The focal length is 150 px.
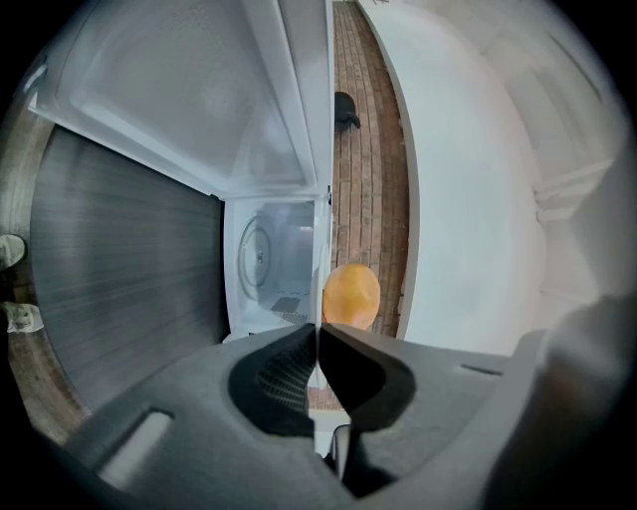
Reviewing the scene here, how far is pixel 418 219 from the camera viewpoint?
0.617 metres

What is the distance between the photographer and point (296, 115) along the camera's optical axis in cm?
9.4

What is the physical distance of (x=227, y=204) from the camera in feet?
0.972

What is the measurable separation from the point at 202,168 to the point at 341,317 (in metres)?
0.271

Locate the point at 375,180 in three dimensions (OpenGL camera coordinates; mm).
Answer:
(307, 392, -740)

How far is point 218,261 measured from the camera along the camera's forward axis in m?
0.310

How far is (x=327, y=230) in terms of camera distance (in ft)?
0.935

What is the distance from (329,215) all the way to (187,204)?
0.271m

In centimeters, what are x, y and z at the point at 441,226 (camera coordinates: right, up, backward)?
(59.0, 12.7, -60.1)

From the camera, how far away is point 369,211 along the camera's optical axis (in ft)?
2.468

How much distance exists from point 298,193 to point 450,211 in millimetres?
771

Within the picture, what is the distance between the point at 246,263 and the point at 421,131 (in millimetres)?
1011

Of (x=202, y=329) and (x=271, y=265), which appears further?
(x=271, y=265)

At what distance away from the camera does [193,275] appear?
9.42 inches

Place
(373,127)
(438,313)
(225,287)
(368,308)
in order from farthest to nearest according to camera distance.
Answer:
(373,127) → (438,313) → (225,287) → (368,308)

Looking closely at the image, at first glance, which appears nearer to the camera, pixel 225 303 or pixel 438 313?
pixel 225 303

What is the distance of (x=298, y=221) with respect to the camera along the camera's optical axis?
536 millimetres

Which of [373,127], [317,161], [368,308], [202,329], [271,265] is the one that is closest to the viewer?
[368,308]

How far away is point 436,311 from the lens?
628 millimetres

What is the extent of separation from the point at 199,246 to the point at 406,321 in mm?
872

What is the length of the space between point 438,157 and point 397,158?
0.226 meters

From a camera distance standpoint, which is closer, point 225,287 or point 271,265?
point 225,287

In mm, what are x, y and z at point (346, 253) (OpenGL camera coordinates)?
(145, -3, -773)
